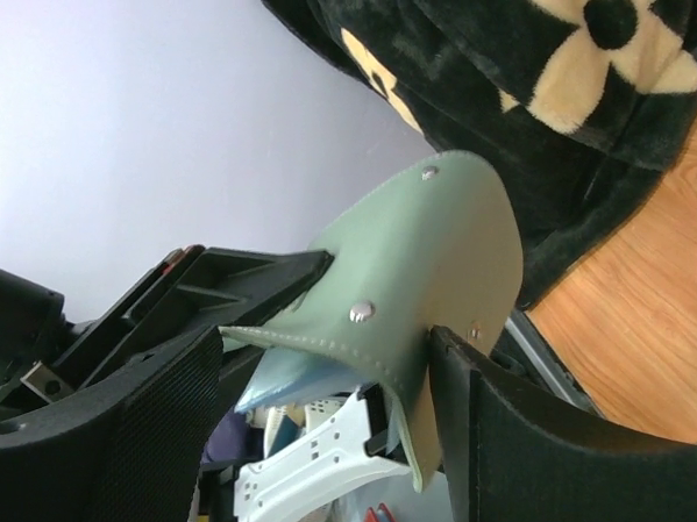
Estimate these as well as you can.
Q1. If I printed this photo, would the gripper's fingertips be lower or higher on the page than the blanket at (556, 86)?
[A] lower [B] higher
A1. [A] lower

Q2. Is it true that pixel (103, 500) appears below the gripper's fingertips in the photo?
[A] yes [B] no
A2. [A] yes

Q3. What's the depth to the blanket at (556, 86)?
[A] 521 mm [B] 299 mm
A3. [B] 299 mm

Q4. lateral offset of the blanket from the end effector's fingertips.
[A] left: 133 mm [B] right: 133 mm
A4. [B] right: 133 mm

